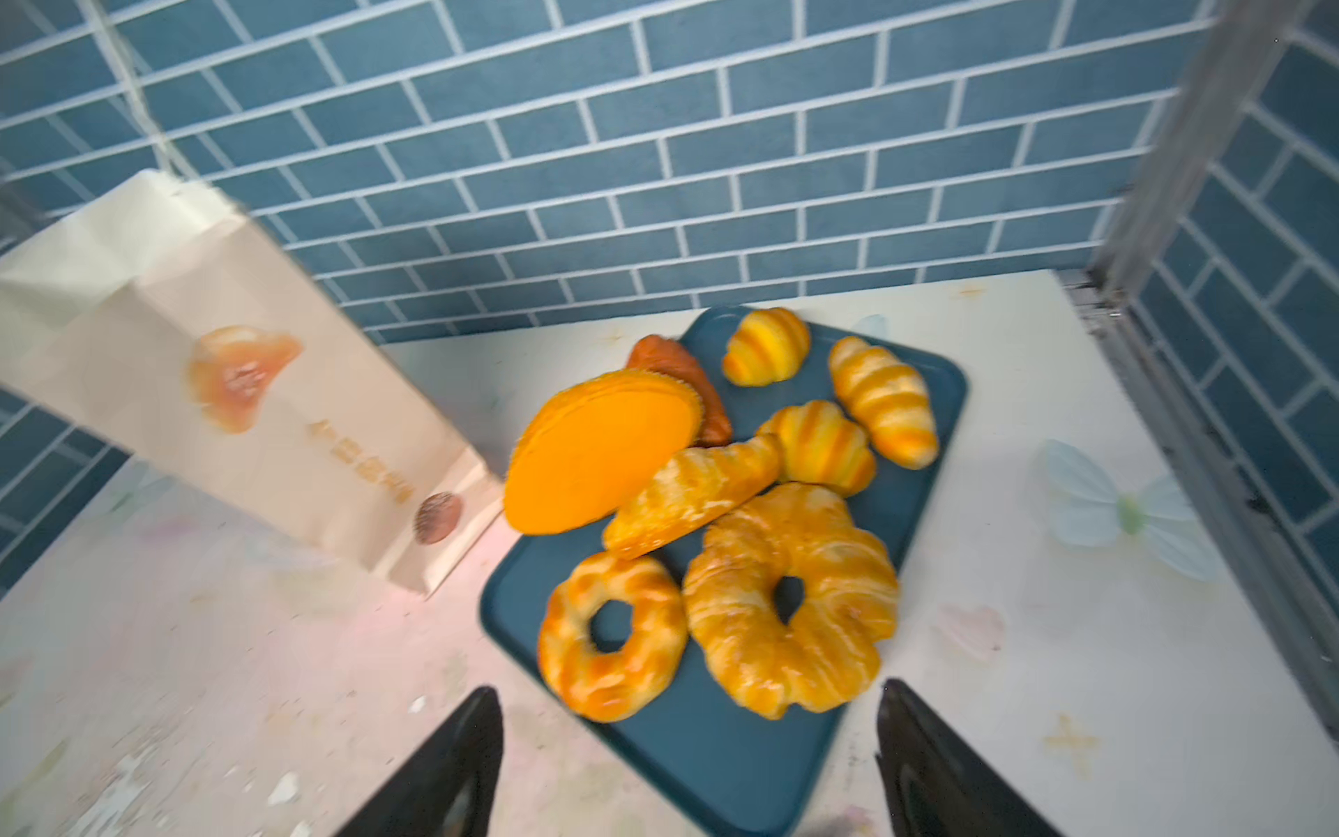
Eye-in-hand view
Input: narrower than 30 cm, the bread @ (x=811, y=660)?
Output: Yes
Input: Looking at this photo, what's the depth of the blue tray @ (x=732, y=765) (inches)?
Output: 11.3 in
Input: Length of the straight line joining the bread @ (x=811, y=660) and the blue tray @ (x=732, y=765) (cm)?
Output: 8.0 cm
